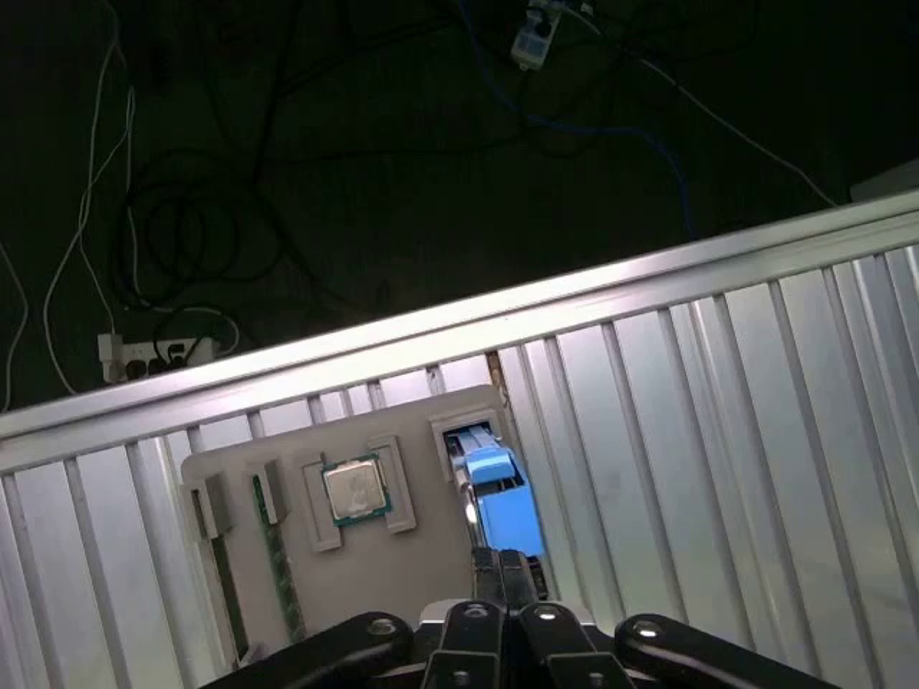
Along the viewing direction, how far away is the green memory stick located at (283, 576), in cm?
Approximately 34.3cm.

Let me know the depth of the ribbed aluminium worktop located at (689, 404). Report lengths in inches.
Approximately 15.0in.

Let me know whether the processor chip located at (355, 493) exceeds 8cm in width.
No.

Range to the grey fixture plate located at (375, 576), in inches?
Approximately 14.1in.

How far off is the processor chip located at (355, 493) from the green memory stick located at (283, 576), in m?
Approximately 0.066m.

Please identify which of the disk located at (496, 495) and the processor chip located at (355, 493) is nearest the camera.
The disk.

